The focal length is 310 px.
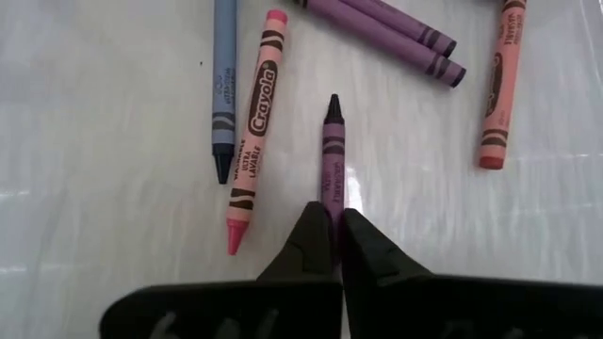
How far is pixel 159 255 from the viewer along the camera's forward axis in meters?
0.097

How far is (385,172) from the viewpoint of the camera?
0.110 metres

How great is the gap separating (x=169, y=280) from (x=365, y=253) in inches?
2.55

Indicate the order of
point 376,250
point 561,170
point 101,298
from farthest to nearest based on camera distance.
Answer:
1. point 561,170
2. point 101,298
3. point 376,250

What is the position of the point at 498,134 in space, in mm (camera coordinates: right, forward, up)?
(70, 109, 13)

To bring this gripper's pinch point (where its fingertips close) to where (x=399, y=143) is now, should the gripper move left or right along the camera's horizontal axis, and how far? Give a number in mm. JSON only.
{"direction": "right", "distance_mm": 24}

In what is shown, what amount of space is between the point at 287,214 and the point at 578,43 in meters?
0.135

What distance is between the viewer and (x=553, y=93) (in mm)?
119

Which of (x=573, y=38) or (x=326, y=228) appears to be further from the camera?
(x=573, y=38)

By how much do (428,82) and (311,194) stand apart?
0.207 ft

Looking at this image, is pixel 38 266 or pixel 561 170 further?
pixel 561 170

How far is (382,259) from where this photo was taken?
6.8 cm

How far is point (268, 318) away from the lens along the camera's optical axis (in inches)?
1.43

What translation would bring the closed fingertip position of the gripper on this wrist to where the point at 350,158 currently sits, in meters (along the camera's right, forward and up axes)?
(0.006, 0.001, 0.023)

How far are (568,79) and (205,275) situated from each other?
15.5 centimetres

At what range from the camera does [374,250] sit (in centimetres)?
7.2

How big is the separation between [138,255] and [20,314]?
0.036 m

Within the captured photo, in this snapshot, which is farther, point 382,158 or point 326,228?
point 382,158

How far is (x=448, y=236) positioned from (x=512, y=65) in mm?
69

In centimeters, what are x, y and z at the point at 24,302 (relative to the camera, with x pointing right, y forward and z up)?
(-8.4, 9.1, -4.0)

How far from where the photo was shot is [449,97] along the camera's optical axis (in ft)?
0.385

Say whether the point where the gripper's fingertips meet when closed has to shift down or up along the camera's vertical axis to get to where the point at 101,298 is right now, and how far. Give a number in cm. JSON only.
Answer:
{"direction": "down", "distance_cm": 2.2}

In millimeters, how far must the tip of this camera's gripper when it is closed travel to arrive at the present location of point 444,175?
45

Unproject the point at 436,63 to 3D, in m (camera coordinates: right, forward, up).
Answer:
(0.049, 0.111, 0.039)

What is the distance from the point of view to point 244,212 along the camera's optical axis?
0.318 ft

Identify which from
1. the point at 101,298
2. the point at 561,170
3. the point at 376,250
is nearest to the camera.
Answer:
the point at 376,250

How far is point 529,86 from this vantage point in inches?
4.66
